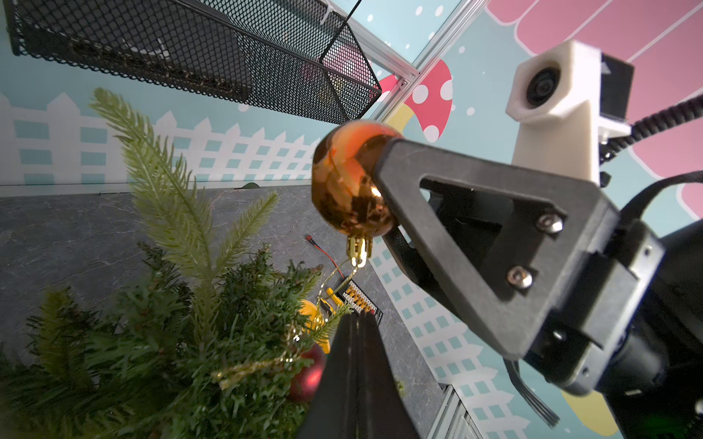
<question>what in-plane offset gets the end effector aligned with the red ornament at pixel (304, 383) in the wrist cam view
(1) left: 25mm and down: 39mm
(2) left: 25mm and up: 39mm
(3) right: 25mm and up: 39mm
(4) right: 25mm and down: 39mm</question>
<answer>(1) left: 25mm and down: 39mm</answer>
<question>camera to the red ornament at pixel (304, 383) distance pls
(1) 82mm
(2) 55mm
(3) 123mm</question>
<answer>(3) 123mm</answer>
